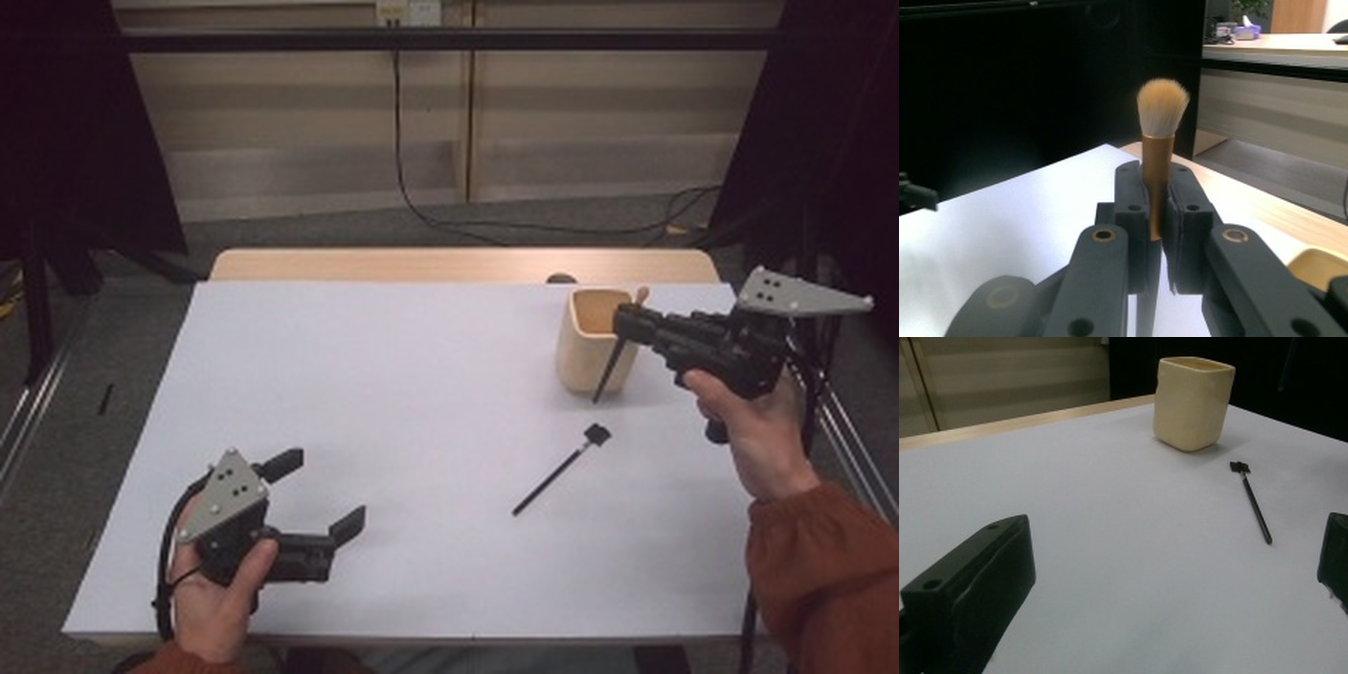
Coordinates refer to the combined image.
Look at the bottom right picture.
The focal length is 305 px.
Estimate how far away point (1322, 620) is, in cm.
21.7
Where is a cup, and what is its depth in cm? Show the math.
Position in the image: (1193, 402)
Edge pixels: (1154, 397), (1225, 411)
Apparent size = √((1225 - 1154)² + (411 - 397)²) = 72 px
True size ≈ 9.7 cm
Depth = focal length · true size / apparent size = 305 · 9.7 / 72 = 41.1 cm
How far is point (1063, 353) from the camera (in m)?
1.548
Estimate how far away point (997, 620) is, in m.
0.069
